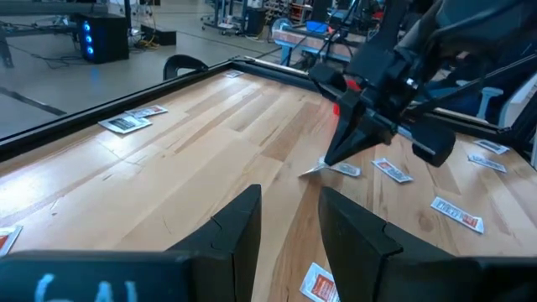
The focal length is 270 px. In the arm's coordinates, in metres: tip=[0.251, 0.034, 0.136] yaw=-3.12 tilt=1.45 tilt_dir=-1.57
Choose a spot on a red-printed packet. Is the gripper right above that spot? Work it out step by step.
Red-printed packet: at (317, 288)
Spot straight below the gripper: below the image
Error right in the image ≈ 0.058 m
Error up in the image ≈ 0.069 m
Image right, in the arm's axes = (cos(yaw), sin(yaw)) = (cos(-3.12), sin(-3.12)) = (-1.000, -0.022)
Image up, in the arm's axes = (-sin(yaw), cos(yaw)) = (0.022, -1.000)
Move = error right × image right + error up × image up = 0.058 × (-1.000, -0.022) + 0.069 × (0.022, -1.000) = (-0.056, -0.070) m
Goal = tip + move = (0.251, 0.034) + (-0.056, -0.070) = (0.195, -0.036) m
Distance to move = √((-0.056)² + (-0.070)²) = 0.090 m
Lined up (within 0.02 m)? 0.090 ≥ 0.02, so no
